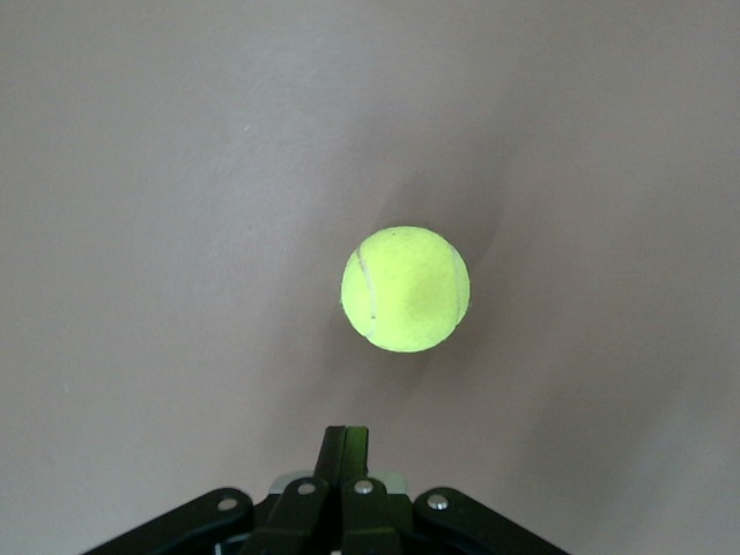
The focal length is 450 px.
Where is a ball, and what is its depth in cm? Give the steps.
Pixel: (405, 288)
Edges: (341, 289), (470, 289)
Apparent span = 470 - 341 = 129 px
Actual span ≈ 6.5 cm
Depth = focal length × actual span / apparent span = 450 × 6.5 / 129 = 22.7 cm
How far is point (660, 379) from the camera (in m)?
0.287
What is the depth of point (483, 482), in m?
0.288
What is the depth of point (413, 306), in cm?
21.3
